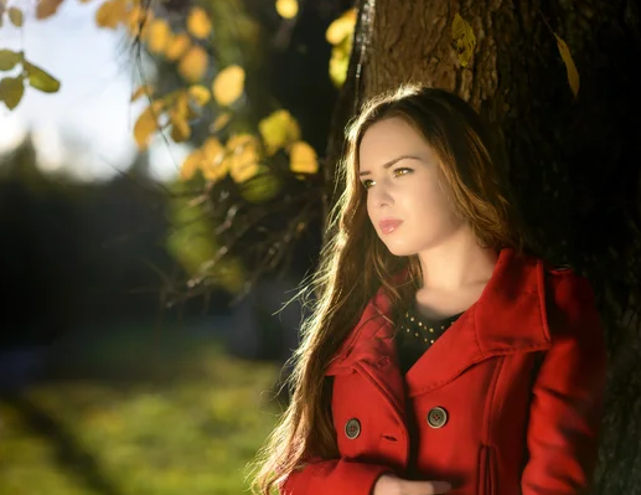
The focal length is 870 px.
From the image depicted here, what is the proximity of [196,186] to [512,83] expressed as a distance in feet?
8.11

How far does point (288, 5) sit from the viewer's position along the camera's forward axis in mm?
3852

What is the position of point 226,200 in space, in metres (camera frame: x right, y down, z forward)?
(-0.41, -0.20, 3.77)

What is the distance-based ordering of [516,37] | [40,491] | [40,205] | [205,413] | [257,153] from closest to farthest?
[516,37], [257,153], [40,491], [205,413], [40,205]

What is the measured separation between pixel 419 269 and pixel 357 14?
52.6 inches

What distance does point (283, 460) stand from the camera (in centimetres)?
224

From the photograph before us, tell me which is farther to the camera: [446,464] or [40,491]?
[40,491]

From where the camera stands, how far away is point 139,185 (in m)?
3.53

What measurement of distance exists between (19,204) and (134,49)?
12136 mm

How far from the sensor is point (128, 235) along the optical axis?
3.50 meters

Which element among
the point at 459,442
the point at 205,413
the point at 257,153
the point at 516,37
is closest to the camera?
the point at 459,442

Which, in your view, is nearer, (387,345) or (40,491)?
(387,345)

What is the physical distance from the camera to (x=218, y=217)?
3806mm

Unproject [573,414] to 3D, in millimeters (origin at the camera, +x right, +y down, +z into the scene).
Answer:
(546, 361, 1876)

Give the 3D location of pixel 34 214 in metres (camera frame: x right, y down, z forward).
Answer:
(-4.89, -0.57, 14.93)

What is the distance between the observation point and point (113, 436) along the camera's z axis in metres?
8.70

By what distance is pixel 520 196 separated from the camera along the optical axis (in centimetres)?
241

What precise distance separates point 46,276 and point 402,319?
13953mm

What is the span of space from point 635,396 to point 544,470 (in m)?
0.71

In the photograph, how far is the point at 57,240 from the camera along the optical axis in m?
15.1

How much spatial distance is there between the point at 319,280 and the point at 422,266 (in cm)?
43

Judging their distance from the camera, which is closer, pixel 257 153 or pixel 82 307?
pixel 257 153

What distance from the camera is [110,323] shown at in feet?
53.9
